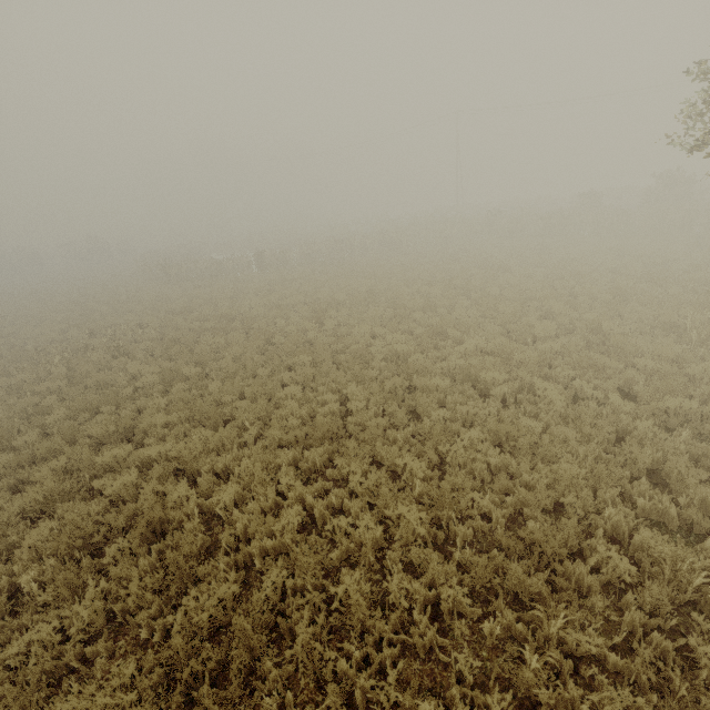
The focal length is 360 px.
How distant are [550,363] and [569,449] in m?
4.21

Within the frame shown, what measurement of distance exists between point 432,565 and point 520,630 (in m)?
1.13

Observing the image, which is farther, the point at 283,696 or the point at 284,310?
the point at 284,310

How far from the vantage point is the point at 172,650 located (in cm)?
449

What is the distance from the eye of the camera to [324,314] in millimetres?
15320

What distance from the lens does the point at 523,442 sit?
6500mm

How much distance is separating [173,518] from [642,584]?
6886mm

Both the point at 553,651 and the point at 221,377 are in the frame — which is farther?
the point at 221,377

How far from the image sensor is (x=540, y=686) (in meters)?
3.50

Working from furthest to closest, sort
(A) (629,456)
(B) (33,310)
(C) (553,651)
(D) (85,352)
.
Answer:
(B) (33,310) → (D) (85,352) → (A) (629,456) → (C) (553,651)

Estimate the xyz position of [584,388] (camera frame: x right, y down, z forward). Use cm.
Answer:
(525, 78, 813)

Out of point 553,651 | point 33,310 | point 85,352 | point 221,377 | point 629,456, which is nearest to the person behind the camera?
point 553,651

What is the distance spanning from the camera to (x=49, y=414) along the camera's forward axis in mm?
10320

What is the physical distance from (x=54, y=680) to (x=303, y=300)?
15327mm

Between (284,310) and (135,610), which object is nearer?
(135,610)

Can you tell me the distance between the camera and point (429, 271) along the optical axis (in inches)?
769

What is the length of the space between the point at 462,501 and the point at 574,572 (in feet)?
5.32

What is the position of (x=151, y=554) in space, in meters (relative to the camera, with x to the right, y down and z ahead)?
(-3.08, 3.02, 5.38)

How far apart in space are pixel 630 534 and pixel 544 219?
2538 cm

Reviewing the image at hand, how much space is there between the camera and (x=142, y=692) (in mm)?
3801
